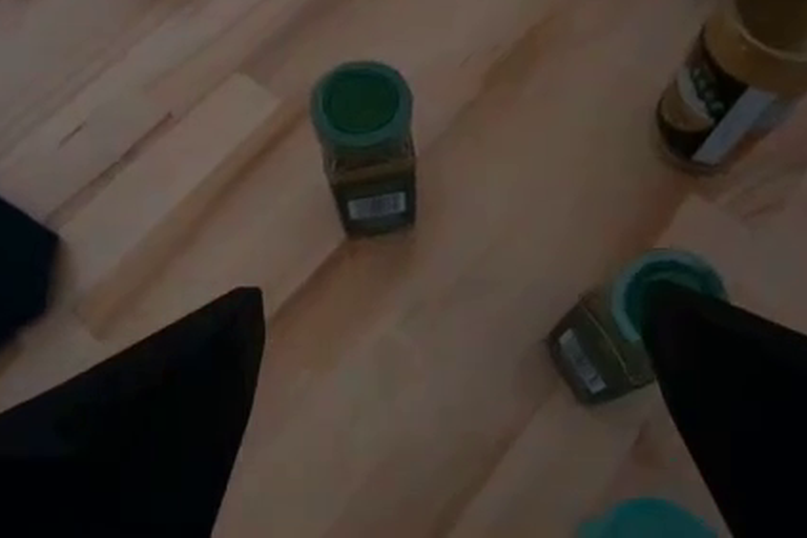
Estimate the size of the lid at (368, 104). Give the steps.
True size ≈ 4.3 cm
Edge pixels: (311, 104), (411, 104)
Size in the image = 411 − 311 = 100 px
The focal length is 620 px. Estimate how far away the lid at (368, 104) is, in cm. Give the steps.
Distance = focal length × true size / size in the image = 620 × 4.3 / 100 = 26.7 cm
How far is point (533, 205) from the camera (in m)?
0.365
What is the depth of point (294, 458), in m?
0.313
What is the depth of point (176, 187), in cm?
37.7
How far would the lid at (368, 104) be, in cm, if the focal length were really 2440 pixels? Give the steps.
Distance = focal length × true size / size in the image = 2440 × 4.3 / 100 = 104.9 cm
